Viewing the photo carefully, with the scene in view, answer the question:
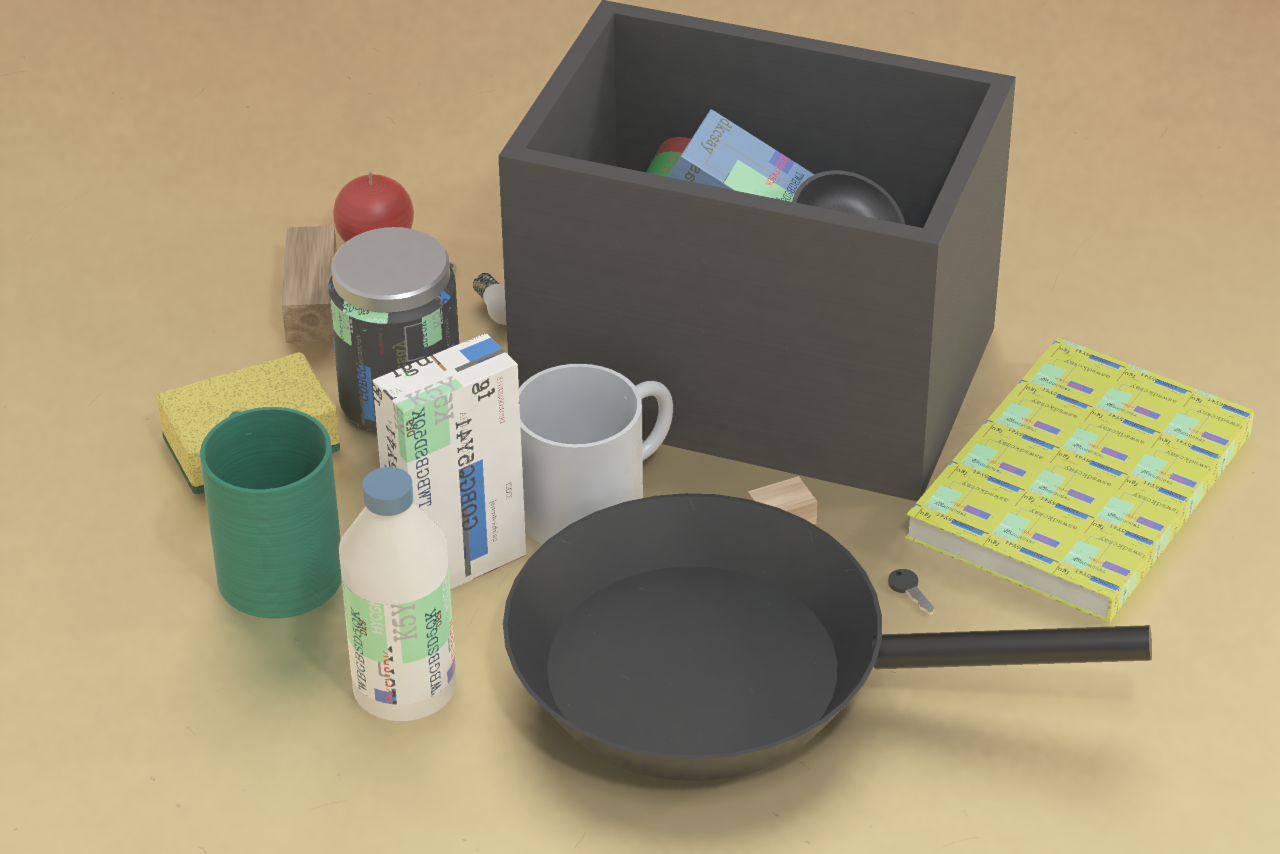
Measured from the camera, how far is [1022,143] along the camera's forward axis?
237.8 centimetres

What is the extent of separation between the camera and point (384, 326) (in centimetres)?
204.7

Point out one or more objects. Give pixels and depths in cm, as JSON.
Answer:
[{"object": "jar", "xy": [388, 310], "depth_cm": 204.2}, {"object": "pan", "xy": [726, 634], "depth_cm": 195.9}]

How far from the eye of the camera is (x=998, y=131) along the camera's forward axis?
2.040 m

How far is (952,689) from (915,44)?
74.0 centimetres

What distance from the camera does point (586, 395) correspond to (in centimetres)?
204.3

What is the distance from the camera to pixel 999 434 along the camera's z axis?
2.079 metres

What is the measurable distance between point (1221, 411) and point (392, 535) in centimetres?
62.0

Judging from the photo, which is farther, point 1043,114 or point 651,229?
point 1043,114

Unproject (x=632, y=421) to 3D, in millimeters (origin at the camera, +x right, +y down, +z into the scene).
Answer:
(-5, -4, 1984)

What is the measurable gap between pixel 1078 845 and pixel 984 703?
128 mm

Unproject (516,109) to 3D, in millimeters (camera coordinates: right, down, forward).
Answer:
(-99, -254, 2420)

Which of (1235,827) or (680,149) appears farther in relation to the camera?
(680,149)

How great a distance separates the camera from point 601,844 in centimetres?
182.8

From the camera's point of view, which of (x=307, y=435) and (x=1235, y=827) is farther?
(x=307, y=435)

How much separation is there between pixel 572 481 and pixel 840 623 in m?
0.199

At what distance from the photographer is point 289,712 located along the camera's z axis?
191.5 cm

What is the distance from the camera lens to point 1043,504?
6.642ft
